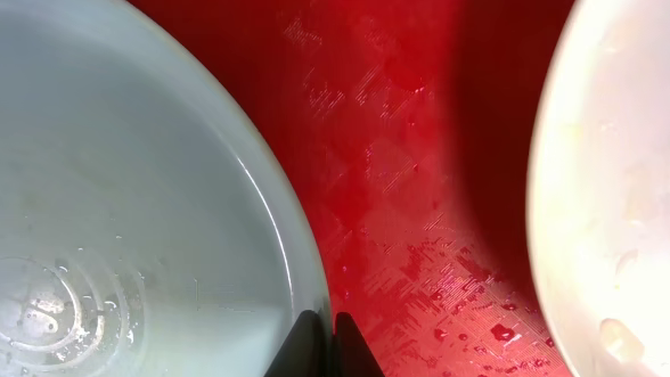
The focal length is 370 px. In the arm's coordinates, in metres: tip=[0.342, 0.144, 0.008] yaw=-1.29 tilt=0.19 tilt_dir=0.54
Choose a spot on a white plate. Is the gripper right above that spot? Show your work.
White plate: pixel (144, 279)
Where the gripper would land: (326, 303)
Offset right in the image ≈ -0.056 m
Offset up in the image ≈ 0.004 m
Image right, in the arm's axes = (cos(yaw), sin(yaw)) = (cos(-1.29), sin(-1.29)) = (0.277, -0.961)
Image up, in the arm's axes = (-sin(yaw), cos(yaw)) = (0.961, 0.277)
Move = offset right · image right + offset up · image up = -0.056 · (0.277, -0.961) + 0.004 · (0.961, 0.277) = (-0.012, 0.055) m
Target = tip + move = (0.342, 0.144) + (-0.012, 0.055) = (0.330, 0.199) m
Length of the move = √((-0.012)² + 0.055²) = 0.056 m
Lined up (within 0.02 m)? 0.056 ≥ 0.02, so no
